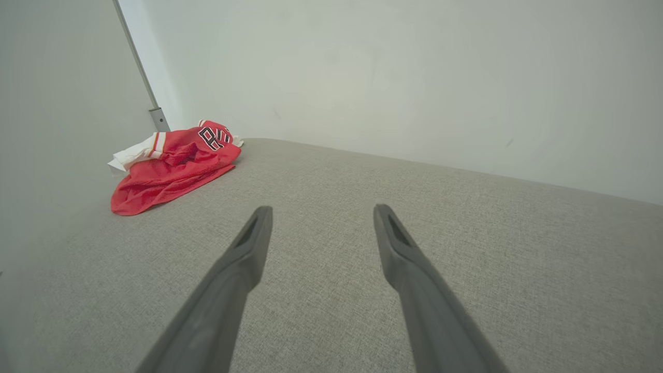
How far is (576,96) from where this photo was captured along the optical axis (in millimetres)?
378

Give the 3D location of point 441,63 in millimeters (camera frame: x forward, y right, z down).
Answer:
(460, 199, -263)

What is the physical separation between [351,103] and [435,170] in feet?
1.044

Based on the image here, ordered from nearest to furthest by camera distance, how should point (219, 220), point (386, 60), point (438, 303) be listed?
point (438, 303) < point (219, 220) < point (386, 60)

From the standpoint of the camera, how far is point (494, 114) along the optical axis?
0.449m

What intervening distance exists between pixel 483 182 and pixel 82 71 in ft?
3.734

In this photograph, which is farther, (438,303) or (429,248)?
(429,248)

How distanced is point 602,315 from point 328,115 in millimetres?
600

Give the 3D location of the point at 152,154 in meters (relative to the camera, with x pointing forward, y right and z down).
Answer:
(0.387, -0.281, -0.081)

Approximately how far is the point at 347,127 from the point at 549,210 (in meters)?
0.461

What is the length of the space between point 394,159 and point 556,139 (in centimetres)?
28.1

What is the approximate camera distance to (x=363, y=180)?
1.122ft

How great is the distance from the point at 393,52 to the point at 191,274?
0.516 meters

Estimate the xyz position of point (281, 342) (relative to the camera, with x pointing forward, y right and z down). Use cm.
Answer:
(17.4, -3.6, 9.5)

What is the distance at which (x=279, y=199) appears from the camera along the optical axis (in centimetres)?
31.8

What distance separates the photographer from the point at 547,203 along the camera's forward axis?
26.4 centimetres

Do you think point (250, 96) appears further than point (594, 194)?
Yes

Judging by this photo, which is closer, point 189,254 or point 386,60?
point 189,254

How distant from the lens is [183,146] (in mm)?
417

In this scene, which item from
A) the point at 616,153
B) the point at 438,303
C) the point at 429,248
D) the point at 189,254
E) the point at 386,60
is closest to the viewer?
the point at 438,303

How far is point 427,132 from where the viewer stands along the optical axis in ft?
1.734

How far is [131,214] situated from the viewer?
1.114 ft

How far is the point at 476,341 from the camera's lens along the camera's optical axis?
57 millimetres
